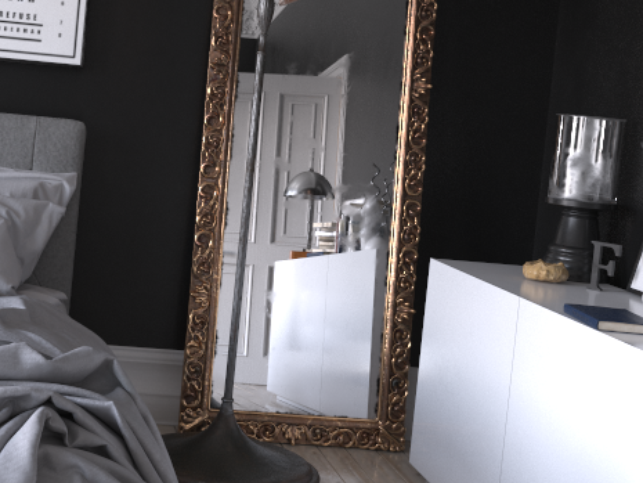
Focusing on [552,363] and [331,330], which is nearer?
[552,363]

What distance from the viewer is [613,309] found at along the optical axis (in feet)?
12.8

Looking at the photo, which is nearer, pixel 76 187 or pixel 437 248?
pixel 76 187

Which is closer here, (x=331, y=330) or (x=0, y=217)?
(x=0, y=217)

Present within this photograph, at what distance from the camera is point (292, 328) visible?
17.5 feet

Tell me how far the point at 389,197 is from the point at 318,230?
1.13 feet

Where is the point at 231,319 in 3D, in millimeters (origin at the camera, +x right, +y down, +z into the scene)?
(-349, 299, 4771)

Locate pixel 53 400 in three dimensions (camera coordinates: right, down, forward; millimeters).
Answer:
(-615, 367, 2797)

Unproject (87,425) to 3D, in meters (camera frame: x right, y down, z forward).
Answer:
(-0.54, 0.43, 2.85)

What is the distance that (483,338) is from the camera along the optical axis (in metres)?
4.45

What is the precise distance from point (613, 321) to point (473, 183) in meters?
2.05

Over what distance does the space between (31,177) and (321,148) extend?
1.26 m

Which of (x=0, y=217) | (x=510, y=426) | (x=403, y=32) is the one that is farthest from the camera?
(x=403, y=32)

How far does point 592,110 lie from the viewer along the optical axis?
5242mm

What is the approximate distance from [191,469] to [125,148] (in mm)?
1455

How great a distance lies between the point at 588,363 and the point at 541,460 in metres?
0.42

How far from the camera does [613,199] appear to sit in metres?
4.80

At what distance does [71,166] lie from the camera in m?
5.06

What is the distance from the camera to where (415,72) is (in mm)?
5412

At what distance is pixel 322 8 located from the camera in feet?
17.5

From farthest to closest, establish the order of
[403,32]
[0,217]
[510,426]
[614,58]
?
[403,32]
[614,58]
[0,217]
[510,426]

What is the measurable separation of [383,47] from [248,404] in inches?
65.1

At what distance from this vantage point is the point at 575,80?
541 cm
